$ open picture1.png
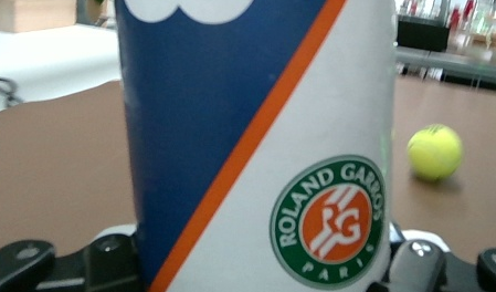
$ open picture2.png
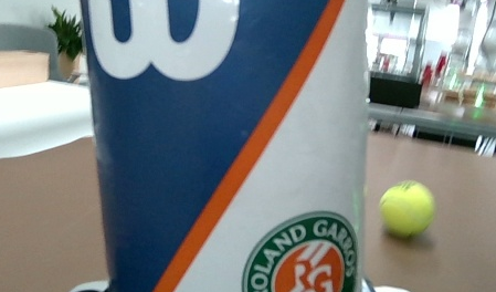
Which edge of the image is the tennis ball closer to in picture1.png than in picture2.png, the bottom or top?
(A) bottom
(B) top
(B)
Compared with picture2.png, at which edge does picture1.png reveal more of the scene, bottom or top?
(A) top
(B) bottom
(B)
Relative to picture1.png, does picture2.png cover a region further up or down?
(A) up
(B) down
(A)
